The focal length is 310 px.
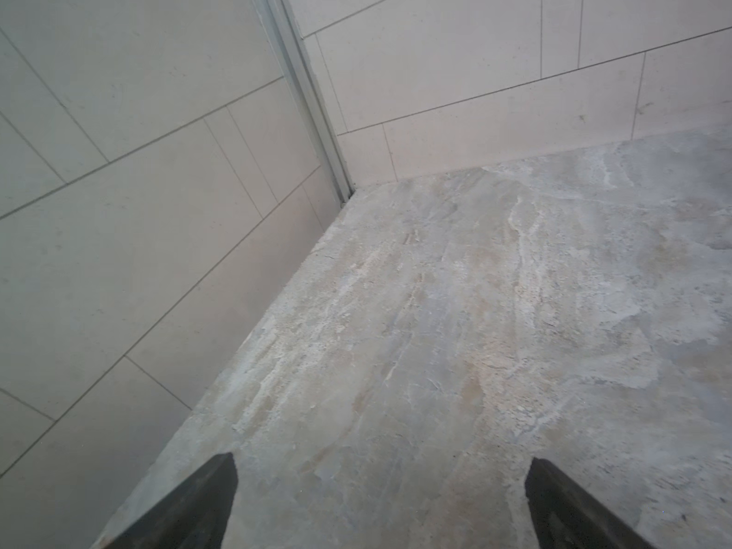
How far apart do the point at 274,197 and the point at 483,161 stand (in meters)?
0.276

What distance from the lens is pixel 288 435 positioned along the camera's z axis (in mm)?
211

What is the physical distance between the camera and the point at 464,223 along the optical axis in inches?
12.21

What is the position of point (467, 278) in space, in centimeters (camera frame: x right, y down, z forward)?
(8.4, 0.3, 25.1)

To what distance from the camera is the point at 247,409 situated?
24.3cm

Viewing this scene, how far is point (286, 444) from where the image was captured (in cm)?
20.7

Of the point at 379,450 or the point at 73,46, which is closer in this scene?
the point at 379,450

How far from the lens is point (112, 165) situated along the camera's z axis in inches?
10.65

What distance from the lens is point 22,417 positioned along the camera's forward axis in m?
0.227

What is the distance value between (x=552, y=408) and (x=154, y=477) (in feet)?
0.886

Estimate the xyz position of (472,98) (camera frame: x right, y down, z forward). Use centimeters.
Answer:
(13.2, -20.2, 37.5)

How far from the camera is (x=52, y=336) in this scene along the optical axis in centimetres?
23.9

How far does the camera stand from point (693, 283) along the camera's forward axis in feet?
0.573

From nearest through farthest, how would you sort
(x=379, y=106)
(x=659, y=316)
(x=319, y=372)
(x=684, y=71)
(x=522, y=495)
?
(x=522, y=495) < (x=659, y=316) < (x=319, y=372) < (x=684, y=71) < (x=379, y=106)

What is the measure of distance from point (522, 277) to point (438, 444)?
13.2cm

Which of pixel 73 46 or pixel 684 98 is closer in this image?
pixel 73 46

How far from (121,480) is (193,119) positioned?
0.307 m
